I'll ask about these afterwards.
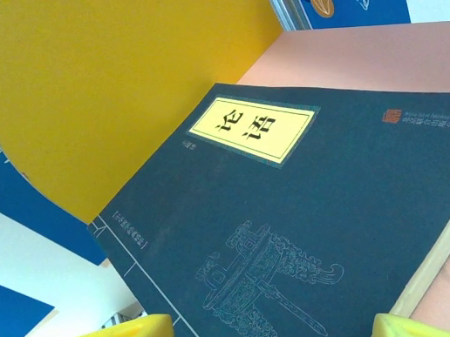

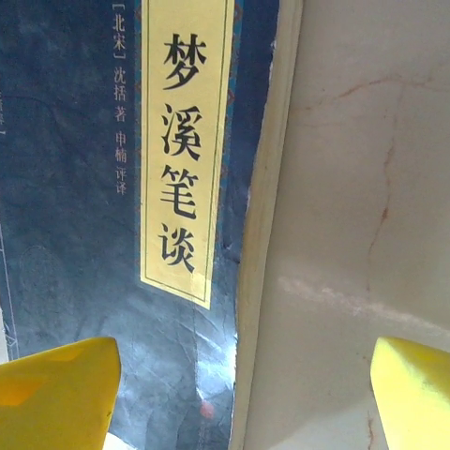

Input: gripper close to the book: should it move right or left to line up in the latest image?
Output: left
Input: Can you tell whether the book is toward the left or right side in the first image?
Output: right
